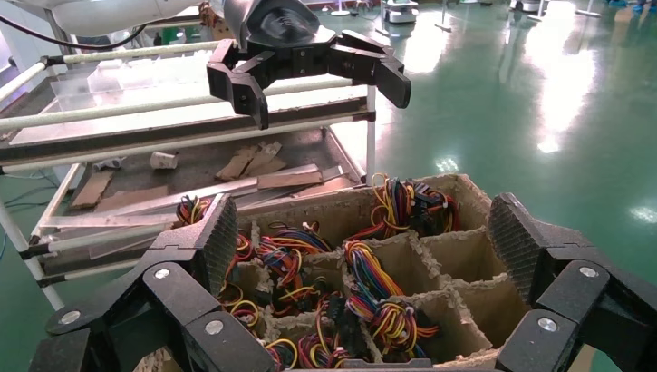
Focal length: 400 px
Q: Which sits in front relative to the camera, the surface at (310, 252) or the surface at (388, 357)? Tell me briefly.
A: The surface at (388, 357), I think.
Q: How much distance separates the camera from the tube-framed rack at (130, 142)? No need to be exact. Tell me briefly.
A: About 1.1 m.
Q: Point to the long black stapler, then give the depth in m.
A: I can't answer that: there isn't a long black stapler in the photo.
